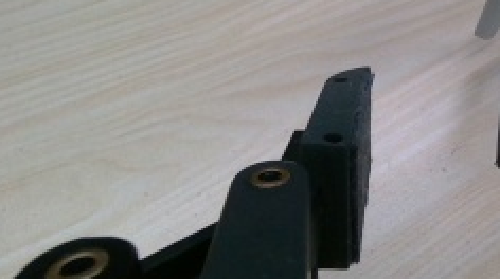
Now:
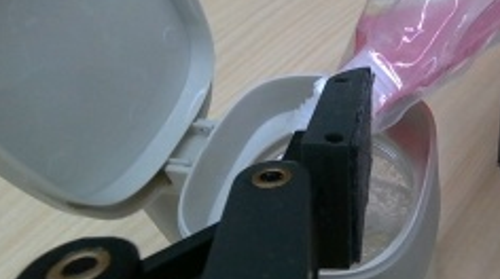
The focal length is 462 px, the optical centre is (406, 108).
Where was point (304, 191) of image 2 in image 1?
on the gripper
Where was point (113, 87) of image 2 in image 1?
out of view
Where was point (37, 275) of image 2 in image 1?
on the gripper
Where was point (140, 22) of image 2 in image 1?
out of view
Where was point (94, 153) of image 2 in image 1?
out of view
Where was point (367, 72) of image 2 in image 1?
on the gripper
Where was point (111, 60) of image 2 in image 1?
out of view
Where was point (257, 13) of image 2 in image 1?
out of view
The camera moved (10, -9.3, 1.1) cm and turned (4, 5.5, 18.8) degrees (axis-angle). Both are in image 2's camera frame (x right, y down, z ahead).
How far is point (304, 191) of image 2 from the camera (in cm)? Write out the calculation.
Match in image 1: it moves with the camera, so can't triangulate
Depth by eye: about 7.1 cm
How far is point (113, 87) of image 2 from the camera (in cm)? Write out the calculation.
Match in image 1: out of view, so can't triangulate
Depth by eye: about 13.2 cm
